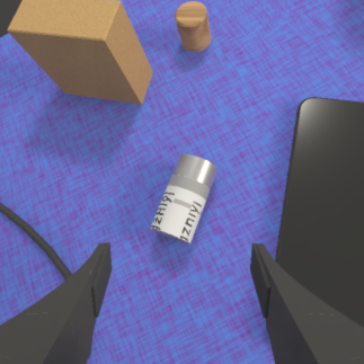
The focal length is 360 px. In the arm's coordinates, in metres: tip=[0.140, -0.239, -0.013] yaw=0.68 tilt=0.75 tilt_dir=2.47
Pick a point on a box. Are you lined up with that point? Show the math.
Box: at (83, 46)
Spot straight below the gripper: (205, 270)
Error right in the image ≈ -0.063 m
Error up in the image ≈ 0.124 m
Image right, in the arm's axes = (cos(yaw), sin(yaw)) = (cos(0.68), sin(0.68)) = (0.778, 0.629)
Image up, in the arm's axes = (-sin(yaw), cos(yaw)) = (-0.629, 0.778)
Move = error right * image right + error up * image up = -0.063 * (0.778, 0.629) + 0.124 * (-0.629, 0.778) = (-0.127, 0.057) m
Target = tip + move = (0.140, -0.239) + (-0.127, 0.057) = (0.013, -0.182) m
Length of the move = sqrt((-0.127)^2 + 0.057^2) = 0.139 m
Lined up (within 0.02 m)? 0.139 >= 0.02, so no
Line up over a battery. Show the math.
Battery: at (185, 198)
Spot straight below the gripper: (205, 270)
Error right in the image ≈ -0.008 m
Error up in the image ≈ 0.038 m
Image right, in the arm's axes = (cos(yaw), sin(yaw)) = (cos(0.68), sin(0.68)) = (0.778, 0.629)
Image up, in the arm's axes = (-sin(yaw), cos(yaw)) = (-0.629, 0.778)
Move = error right * image right + error up * image up = -0.008 * (0.778, 0.629) + 0.038 * (-0.629, 0.778) = (-0.030, 0.025) m
Target = tip + move = (0.140, -0.239) + (-0.030, 0.025) = (0.110, -0.214) m
Length of the move = sqrt((-0.030)^2 + 0.025^2) = 0.039 m
Lined up to begin with (within 0.02 m)? 0.039 >= 0.02, so no
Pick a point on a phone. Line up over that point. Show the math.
Phone: at (356, 213)
Spot straight below the gripper: (205, 270)
Error right in the image ≈ 0.090 m
Error up in the image ≈ 0.030 m
Image right, in the arm's axes = (cos(yaw), sin(yaw)) = (cos(0.68), sin(0.68)) = (0.778, 0.629)
Image up, in the arm's axes = (-sin(yaw), cos(yaw)) = (-0.629, 0.778)
Move = error right * image right + error up * image up = 0.090 * (0.778, 0.629) + 0.030 * (-0.629, 0.778) = (0.051, 0.080) m
Target = tip + move = (0.140, -0.239) + (0.051, 0.080) = (0.191, -0.159) m
Length of the move = sqrt(0.051^2 + 0.080^2) = 0.095 m
Lined up to begin with (within 0.02 m)? 0.095 >= 0.02, so no
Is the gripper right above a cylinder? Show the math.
Cylinder: at (193, 26)
Spot straight below the gripper: (205, 270)
Error right in the image ≈ -0.002 m
Error up in the image ≈ 0.163 m
Image right, in the arm's axes = (cos(yaw), sin(yaw)) = (cos(0.68), sin(0.68)) = (0.778, 0.629)
Image up, in the arm's axes = (-sin(yaw), cos(yaw)) = (-0.629, 0.778)
Move = error right * image right + error up * image up = -0.002 * (0.778, 0.629) + 0.163 * (-0.629, 0.778) = (-0.104, 0.126) m
Target = tip + move = (0.140, -0.239) + (-0.104, 0.126) = (0.036, -0.113) m
Length of the move = sqrt((-0.104)^2 + 0.126^2) = 0.163 m
Lined up (within 0.02 m)? 0.163 >= 0.02, so no
